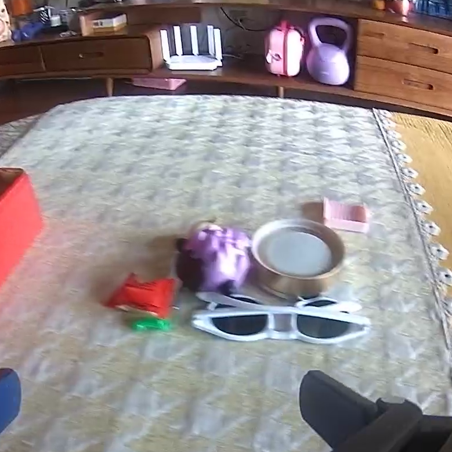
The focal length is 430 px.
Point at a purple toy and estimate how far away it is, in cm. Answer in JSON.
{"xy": [214, 260], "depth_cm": 30.4}
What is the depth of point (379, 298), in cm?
31.1
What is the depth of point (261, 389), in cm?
26.9
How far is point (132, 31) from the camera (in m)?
1.656
